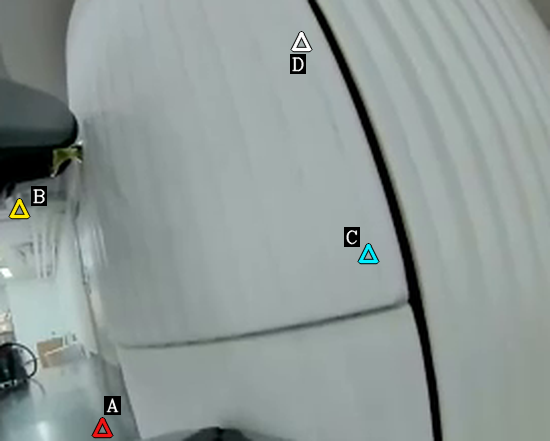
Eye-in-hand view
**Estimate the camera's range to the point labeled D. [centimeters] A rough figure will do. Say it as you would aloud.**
ten centimetres

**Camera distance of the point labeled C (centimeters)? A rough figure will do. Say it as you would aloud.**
nine centimetres

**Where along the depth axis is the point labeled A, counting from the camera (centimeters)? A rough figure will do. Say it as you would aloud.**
one hundred ten centimetres

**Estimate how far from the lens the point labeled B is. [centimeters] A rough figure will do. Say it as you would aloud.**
three hundred forty-nine centimetres

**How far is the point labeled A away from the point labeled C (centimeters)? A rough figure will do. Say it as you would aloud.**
one hundred sixty-three centimetres

